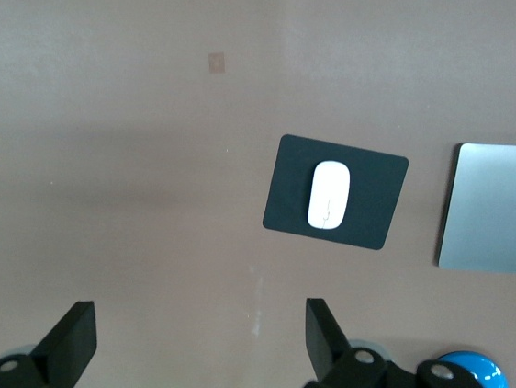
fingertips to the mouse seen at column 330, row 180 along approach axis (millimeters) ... 406
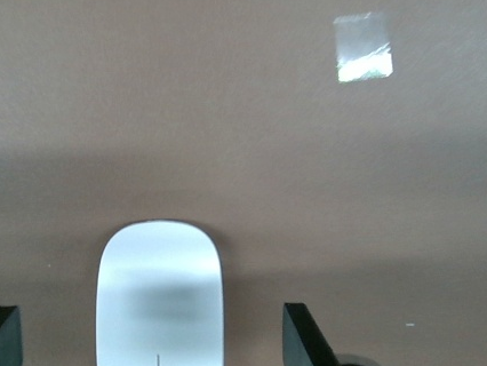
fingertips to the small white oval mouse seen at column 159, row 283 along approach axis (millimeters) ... 47
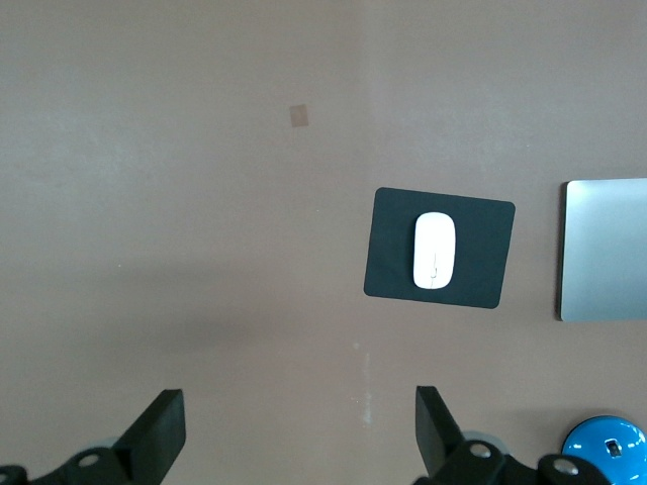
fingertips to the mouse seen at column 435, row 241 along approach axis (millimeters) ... 408
